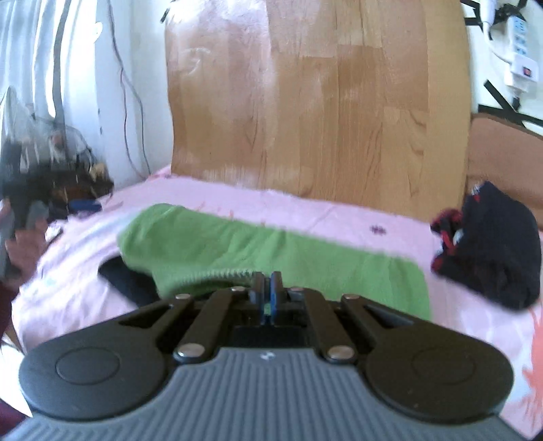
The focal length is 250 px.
Say the depth of point [242, 74]. Use centimetres. -> 55.8cm
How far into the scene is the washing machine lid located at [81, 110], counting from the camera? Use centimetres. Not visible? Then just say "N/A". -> N/A
i need the depth for the pink patterned bedsheet located at [367, 221]
Use centimetres. Not visible? Then just say "N/A". -> 47.8cm
